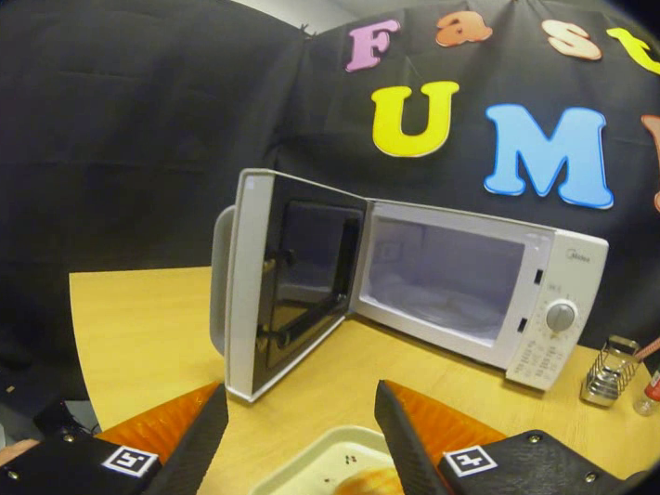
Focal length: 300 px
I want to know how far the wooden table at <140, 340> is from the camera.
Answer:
The range from the camera to the wooden table at <140, 340> is 31.1 cm.
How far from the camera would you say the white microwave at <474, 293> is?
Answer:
The white microwave at <474, 293> has a depth from the camera of 41.6 cm.
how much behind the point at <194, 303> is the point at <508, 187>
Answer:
The extra depth of the point at <508, 187> over the point at <194, 303> is 17.3 cm.
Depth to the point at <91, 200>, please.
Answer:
Looking through the camera, the point at <91, 200> is about 70.5 cm away.
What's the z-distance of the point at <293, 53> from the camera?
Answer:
In camera coordinates, the point at <293, 53> has a depth of 112.5 cm.
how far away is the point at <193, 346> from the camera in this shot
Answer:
From the viewpoint of this photo, the point at <193, 346> is 33.1 cm away.
